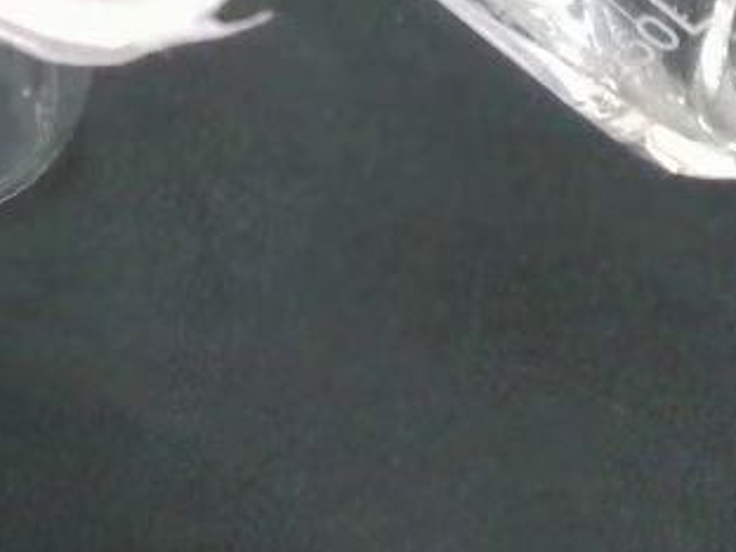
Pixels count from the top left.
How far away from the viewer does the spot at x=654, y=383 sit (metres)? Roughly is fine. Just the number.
0.26
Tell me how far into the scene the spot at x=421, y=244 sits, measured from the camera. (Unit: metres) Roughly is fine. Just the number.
0.26
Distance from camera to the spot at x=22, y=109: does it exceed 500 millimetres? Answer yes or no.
No.
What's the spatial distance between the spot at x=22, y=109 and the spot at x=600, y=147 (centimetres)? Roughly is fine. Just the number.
11
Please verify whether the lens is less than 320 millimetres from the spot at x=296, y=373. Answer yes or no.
Yes.
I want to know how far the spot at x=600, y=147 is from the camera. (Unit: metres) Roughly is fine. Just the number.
0.28
